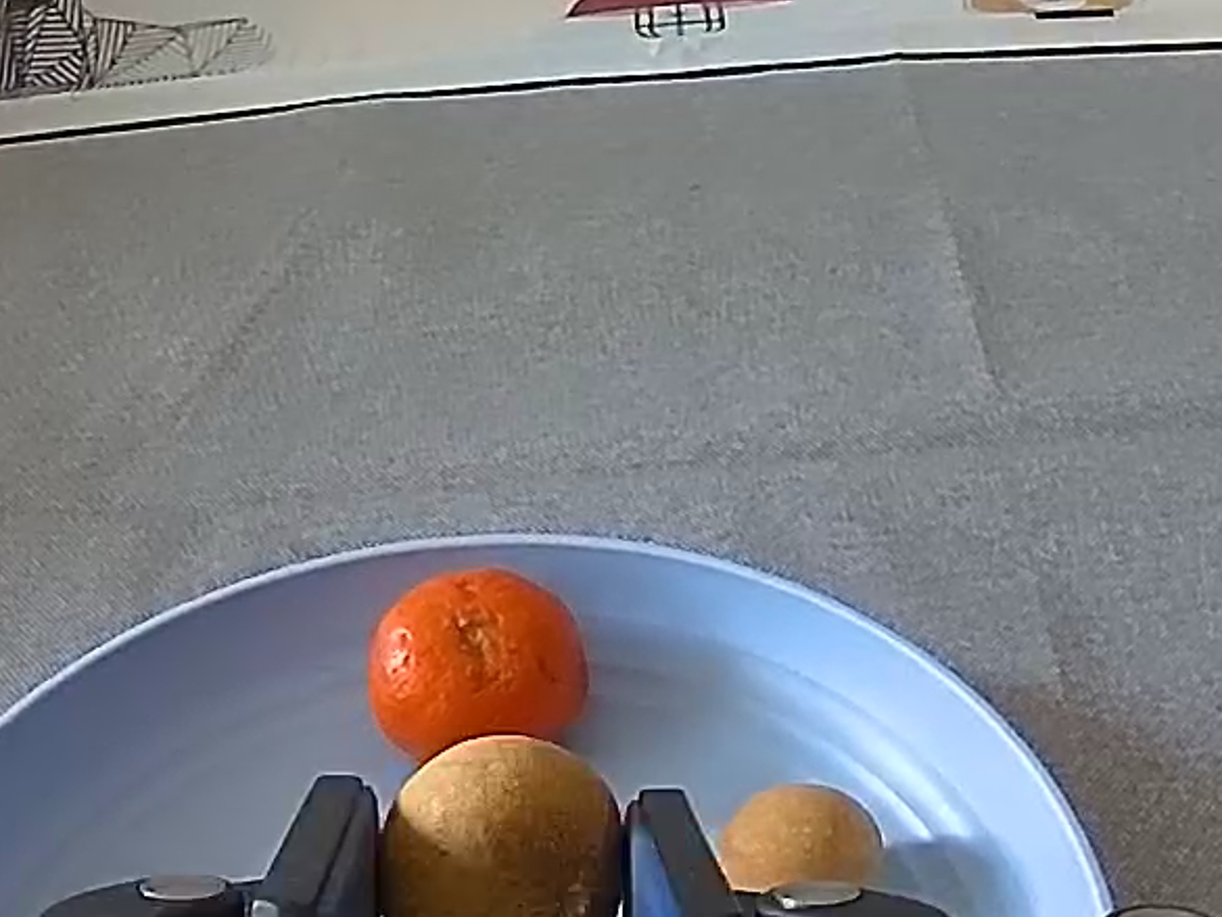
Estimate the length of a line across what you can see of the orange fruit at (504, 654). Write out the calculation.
Physical size ≈ 3.8 cm
Opposite edges: (368, 677), (582, 642)
Size in pixels = √((582 - 368)² + (677 - 642)²) = 217 px
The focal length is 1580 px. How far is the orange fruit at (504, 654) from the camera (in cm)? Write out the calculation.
Depth = focal length × physical size / size in pixels = 1580 × 3.8 / 217 = 27.7 cm
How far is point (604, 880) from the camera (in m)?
0.132
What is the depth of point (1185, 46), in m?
0.494
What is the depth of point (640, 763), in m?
0.275
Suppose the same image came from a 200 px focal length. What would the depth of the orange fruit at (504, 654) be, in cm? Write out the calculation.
Depth = focal length × physical size / size in pixels = 200 × 3.8 / 217 = 3.5 cm
